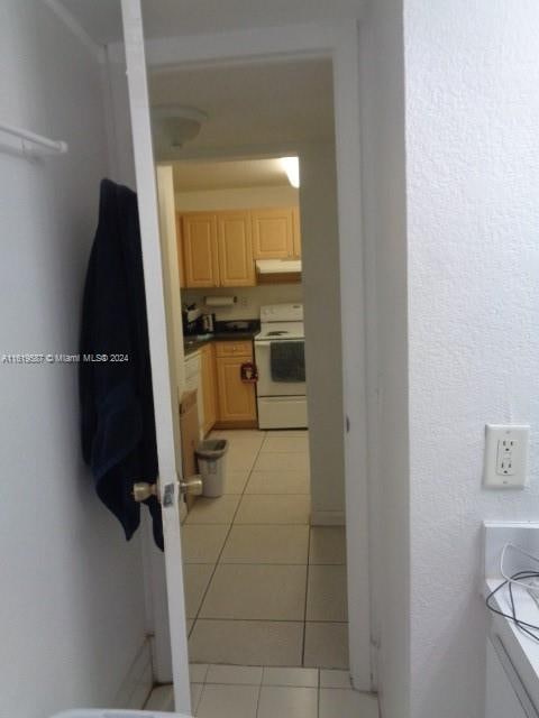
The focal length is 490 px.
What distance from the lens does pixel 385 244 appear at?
4.25ft

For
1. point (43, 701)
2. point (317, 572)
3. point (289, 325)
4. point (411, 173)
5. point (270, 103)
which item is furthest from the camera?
point (289, 325)

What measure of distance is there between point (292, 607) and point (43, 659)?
1266 millimetres

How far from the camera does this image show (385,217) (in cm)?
128

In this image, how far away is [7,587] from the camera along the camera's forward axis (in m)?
1.03

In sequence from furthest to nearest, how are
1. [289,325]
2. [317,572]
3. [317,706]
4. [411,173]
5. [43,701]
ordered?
[289,325]
[317,572]
[317,706]
[43,701]
[411,173]

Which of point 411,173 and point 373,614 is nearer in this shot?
point 411,173

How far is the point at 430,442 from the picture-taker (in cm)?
100

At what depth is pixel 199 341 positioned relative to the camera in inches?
183

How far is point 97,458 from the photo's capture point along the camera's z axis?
50.3 inches

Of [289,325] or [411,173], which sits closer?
[411,173]

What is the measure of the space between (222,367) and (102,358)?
3569mm

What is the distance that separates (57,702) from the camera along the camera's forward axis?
1.20m

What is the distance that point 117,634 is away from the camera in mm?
1571

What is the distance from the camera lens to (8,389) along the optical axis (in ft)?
3.49

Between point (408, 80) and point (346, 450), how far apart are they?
1095 millimetres

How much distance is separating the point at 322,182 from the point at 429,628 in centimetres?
225

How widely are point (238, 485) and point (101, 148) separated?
256 centimetres

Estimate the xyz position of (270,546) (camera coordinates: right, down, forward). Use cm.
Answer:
(0, 102, 269)

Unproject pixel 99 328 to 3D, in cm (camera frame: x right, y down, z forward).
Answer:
(-45, -8, 130)

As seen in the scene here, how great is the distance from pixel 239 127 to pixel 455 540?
6.69ft

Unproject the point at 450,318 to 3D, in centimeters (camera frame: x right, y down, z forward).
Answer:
(36, -8, 97)

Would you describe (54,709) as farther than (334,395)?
No
